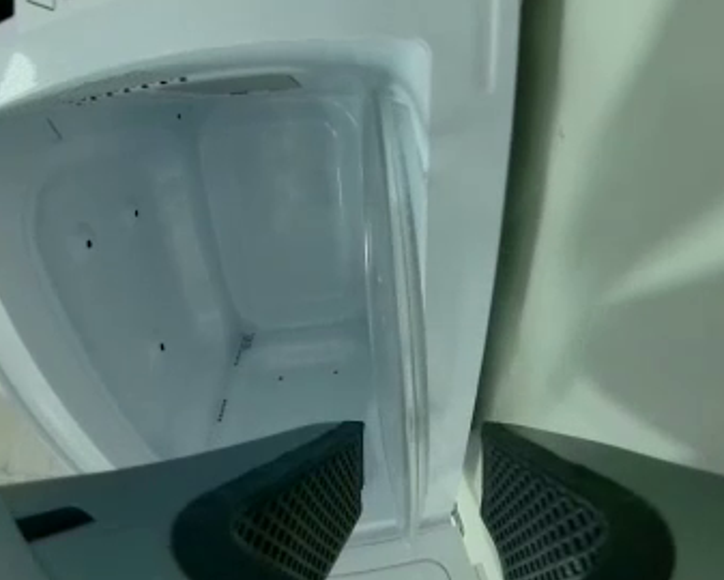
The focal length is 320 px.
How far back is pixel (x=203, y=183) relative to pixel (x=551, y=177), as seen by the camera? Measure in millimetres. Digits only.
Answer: 242
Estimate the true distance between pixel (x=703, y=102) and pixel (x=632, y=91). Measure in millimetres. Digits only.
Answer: 22
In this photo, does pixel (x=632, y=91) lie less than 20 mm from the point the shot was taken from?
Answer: No
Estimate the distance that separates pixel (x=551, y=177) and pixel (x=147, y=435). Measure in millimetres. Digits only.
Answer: 324
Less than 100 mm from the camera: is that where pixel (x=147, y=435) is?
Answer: No
